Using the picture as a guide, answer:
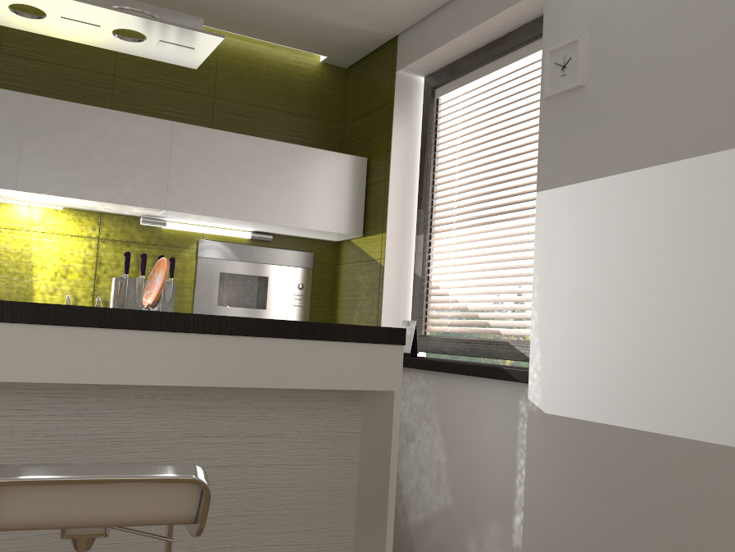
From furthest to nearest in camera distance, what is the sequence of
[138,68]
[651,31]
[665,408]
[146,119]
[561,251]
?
[138,68] → [146,119] → [561,251] → [651,31] → [665,408]

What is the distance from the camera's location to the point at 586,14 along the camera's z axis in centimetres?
243

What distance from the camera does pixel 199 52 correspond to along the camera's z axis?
236 cm

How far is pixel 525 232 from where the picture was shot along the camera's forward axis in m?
3.07

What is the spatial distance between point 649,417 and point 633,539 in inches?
13.8

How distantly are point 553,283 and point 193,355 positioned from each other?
1217mm

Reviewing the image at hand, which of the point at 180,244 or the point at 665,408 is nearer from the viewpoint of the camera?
the point at 665,408

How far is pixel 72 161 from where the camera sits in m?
3.22

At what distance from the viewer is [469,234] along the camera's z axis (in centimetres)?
340

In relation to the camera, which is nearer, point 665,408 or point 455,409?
point 665,408

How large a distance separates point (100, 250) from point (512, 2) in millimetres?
2242

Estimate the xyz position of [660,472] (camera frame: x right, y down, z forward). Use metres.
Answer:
(0.81, 0.54, 2.02)

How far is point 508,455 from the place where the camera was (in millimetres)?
2744

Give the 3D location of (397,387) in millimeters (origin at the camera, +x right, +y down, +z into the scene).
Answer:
(94, 346, 2259)

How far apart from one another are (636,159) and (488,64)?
136 centimetres

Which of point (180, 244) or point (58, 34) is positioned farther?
point (180, 244)

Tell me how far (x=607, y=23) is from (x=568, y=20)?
0.19 m

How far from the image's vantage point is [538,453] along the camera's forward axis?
8.01 ft

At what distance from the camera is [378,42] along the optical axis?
3.88 m

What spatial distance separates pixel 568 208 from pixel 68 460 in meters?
1.72

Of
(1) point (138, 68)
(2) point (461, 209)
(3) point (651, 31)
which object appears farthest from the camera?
(2) point (461, 209)

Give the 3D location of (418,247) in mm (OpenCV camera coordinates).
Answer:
(260, -147, 3732)

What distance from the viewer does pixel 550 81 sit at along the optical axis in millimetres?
2537
